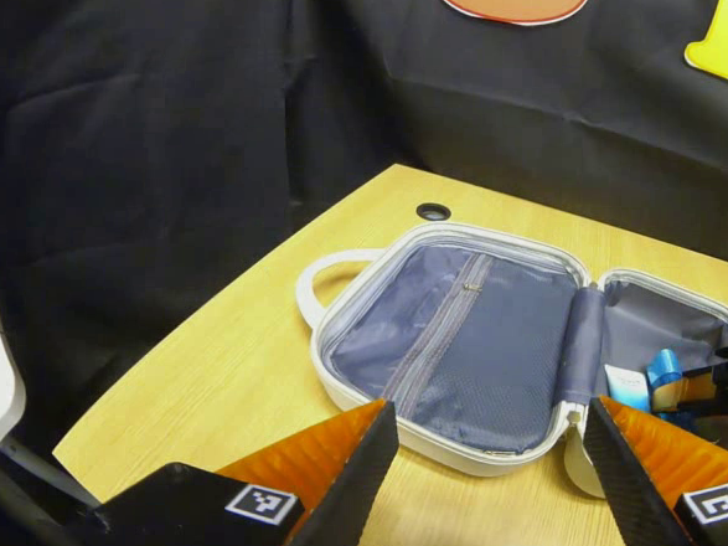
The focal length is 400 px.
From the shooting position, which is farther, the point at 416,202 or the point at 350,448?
the point at 416,202

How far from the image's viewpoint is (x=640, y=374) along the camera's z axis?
1.007ft

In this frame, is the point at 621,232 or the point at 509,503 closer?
the point at 509,503

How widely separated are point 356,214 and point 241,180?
0.302 m

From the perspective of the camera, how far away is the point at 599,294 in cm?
32.1

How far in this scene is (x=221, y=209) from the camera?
72.7 cm

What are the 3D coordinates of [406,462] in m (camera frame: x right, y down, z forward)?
(0.019, 0.159, 0.262)

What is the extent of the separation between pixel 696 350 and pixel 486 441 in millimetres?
304

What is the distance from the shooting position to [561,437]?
0.770 ft

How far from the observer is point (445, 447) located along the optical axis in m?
0.221

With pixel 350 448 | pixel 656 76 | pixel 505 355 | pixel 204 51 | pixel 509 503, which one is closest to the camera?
pixel 350 448

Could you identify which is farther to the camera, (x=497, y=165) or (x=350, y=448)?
(x=497, y=165)

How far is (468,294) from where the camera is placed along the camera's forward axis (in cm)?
35.7

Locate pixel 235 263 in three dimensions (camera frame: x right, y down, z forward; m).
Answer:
(-0.277, -0.016, 0.803)

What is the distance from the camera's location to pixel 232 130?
651mm

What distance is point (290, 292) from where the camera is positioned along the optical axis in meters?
0.408

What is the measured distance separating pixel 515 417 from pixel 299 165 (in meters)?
0.657

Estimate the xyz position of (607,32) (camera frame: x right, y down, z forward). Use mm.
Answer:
(315, -397, 382)

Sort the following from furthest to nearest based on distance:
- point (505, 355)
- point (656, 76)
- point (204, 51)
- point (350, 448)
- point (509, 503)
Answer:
1. point (204, 51)
2. point (656, 76)
3. point (505, 355)
4. point (509, 503)
5. point (350, 448)

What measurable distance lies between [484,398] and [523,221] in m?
0.384

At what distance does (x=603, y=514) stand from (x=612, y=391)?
0.457 ft

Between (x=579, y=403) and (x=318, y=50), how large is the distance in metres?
0.718

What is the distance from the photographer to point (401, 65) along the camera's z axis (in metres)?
0.564
